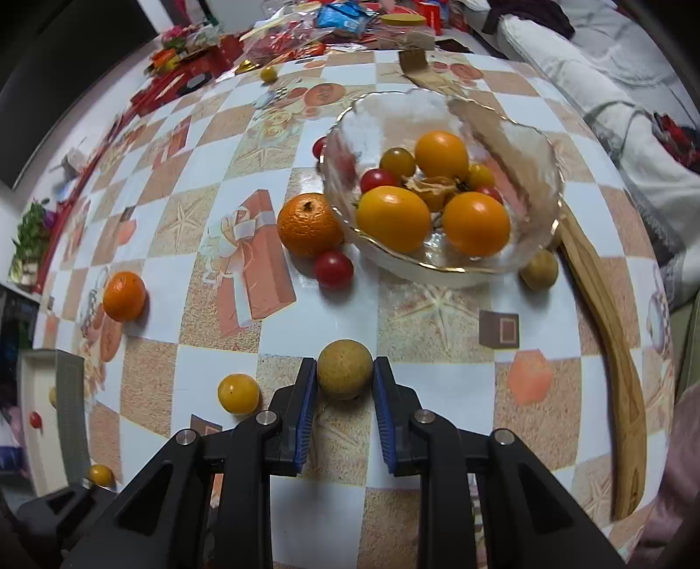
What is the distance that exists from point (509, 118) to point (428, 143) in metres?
0.137

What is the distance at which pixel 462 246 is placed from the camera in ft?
0.393

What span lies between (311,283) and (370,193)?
0.059 m

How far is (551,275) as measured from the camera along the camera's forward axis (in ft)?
0.364

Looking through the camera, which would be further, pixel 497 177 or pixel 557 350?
pixel 497 177

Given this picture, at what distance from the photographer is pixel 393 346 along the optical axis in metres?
0.132

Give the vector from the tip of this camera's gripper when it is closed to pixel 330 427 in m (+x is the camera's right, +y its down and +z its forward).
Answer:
(-0.007, 0.028, -0.006)

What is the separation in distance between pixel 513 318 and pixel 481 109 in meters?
0.128

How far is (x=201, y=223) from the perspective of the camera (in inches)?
7.13

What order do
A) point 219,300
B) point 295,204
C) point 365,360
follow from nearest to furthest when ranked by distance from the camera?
point 365,360 → point 295,204 → point 219,300

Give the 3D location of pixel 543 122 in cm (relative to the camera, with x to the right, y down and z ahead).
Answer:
(19.1, -16.8, 16.1)

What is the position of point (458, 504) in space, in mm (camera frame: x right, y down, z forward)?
(25, 45, 42)

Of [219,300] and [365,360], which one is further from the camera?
[219,300]

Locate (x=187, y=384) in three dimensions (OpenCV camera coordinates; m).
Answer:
(-0.098, 0.054, 0.142)

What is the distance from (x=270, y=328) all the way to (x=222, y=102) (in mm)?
312

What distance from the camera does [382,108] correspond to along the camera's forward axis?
5.15 inches

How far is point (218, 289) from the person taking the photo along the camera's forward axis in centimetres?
15.9

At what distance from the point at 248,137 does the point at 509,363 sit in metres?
0.270

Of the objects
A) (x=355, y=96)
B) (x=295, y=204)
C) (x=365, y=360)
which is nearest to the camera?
(x=365, y=360)

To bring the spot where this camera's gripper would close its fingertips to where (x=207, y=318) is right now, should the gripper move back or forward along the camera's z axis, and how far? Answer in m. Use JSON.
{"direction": "forward", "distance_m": 0.024}

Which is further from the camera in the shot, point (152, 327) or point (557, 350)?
point (152, 327)

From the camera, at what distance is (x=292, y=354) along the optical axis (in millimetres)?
138

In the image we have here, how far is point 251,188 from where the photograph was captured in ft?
0.596

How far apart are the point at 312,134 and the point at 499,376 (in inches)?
8.62

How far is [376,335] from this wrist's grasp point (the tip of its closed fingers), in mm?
25

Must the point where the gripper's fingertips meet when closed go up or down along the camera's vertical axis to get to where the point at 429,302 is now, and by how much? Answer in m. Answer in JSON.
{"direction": "up", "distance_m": 0.035}

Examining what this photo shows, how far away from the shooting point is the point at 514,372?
0.116 meters
